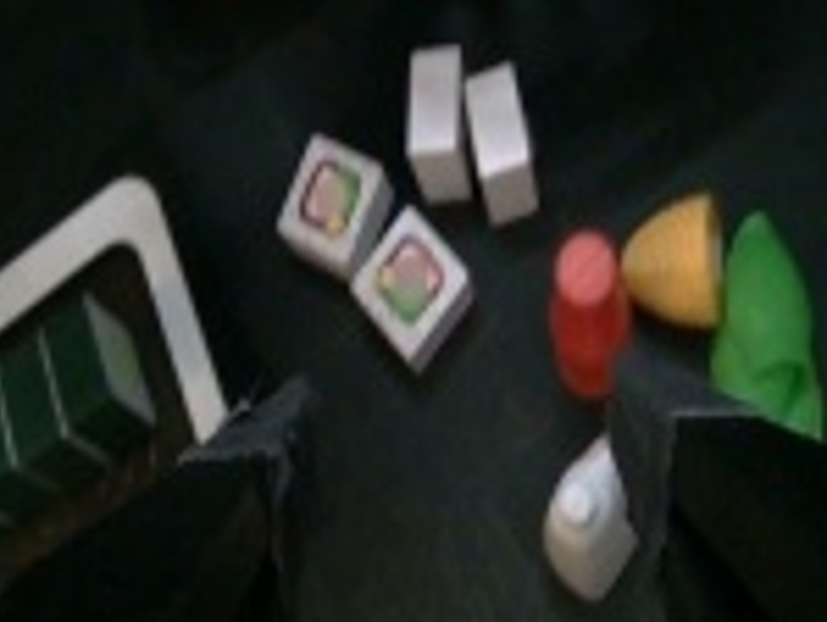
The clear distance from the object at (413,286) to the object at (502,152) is 21 millimetres.
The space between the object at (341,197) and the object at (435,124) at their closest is 11 millimetres.
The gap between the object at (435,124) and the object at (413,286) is 11 millimetres.
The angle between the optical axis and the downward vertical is 25°.
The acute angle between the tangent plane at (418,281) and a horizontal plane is 1°.
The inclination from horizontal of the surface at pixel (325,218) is 3°.
